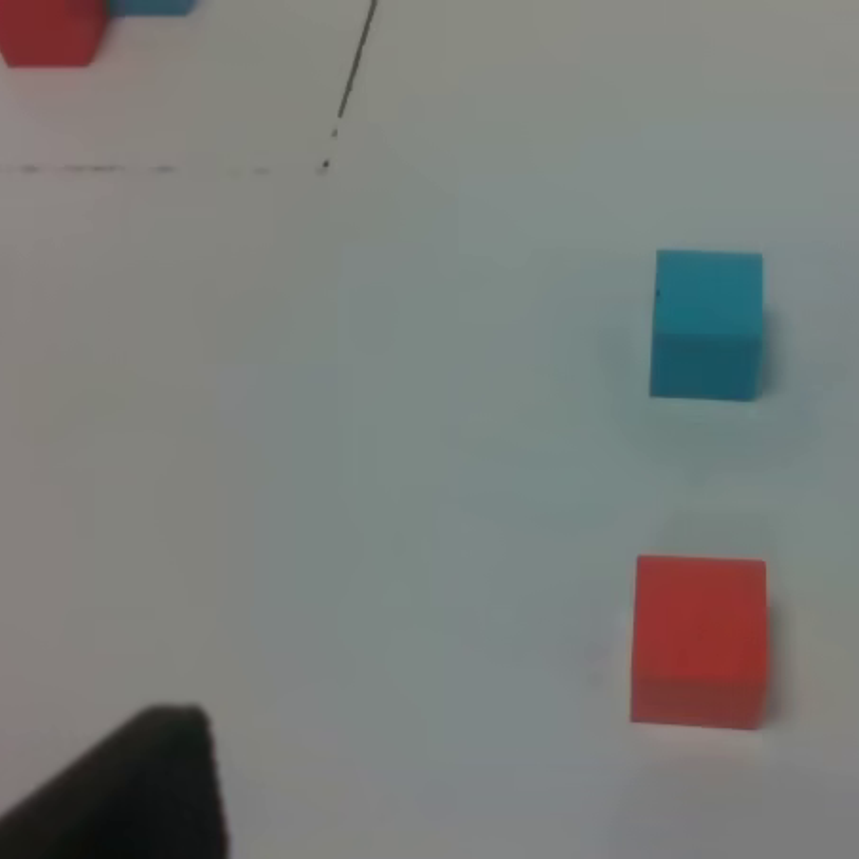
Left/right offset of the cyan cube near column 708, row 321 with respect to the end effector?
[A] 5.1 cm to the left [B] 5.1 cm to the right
B

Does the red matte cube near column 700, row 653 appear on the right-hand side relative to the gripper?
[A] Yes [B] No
A

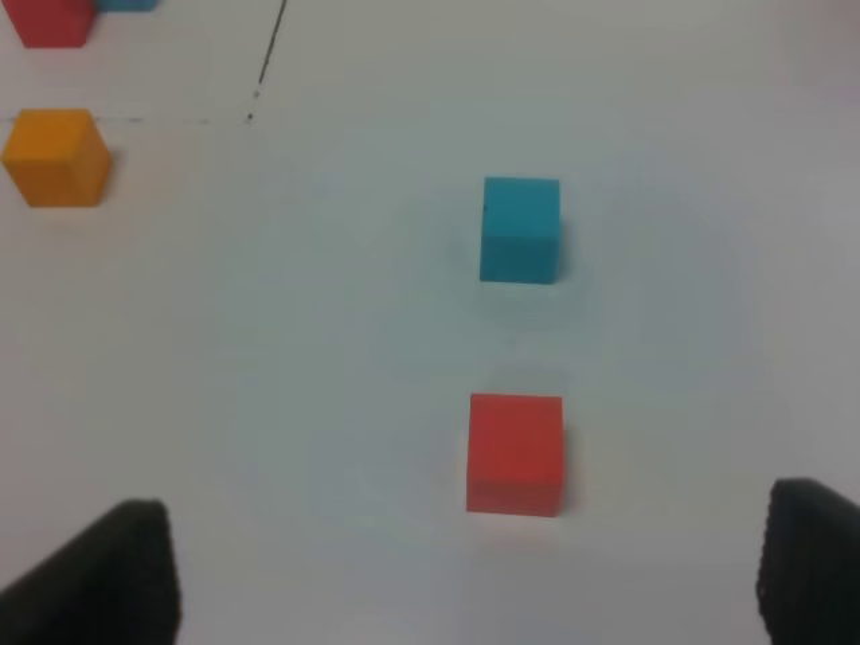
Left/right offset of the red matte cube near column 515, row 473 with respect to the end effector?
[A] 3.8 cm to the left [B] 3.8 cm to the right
B

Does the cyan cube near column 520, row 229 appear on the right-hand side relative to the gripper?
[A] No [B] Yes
B

